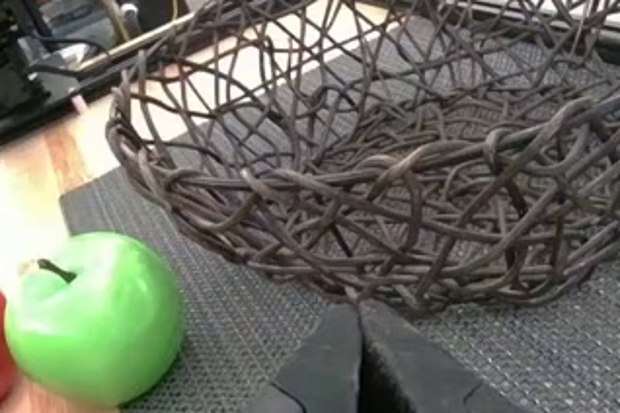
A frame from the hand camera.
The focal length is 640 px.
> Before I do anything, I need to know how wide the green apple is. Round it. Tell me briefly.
0.07 m wide.
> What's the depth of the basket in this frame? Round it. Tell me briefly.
0.40 m or so.
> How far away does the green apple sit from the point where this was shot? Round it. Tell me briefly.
Its depth is about 0.27 m.
